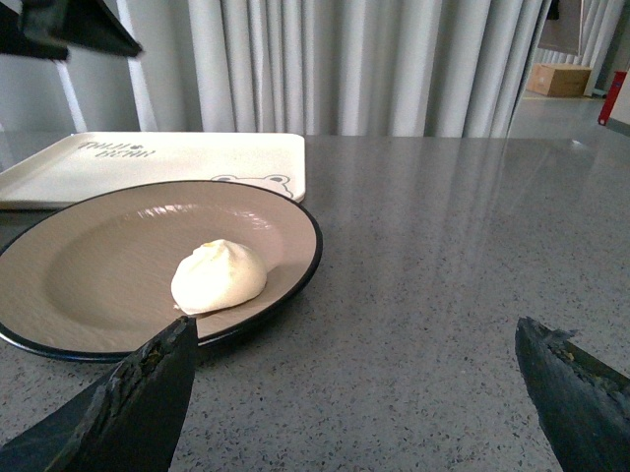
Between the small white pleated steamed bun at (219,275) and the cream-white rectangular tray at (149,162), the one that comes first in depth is the small white pleated steamed bun.
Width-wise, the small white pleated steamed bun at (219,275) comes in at 6.0 cm.
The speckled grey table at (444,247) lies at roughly 38.5 cm from the camera.
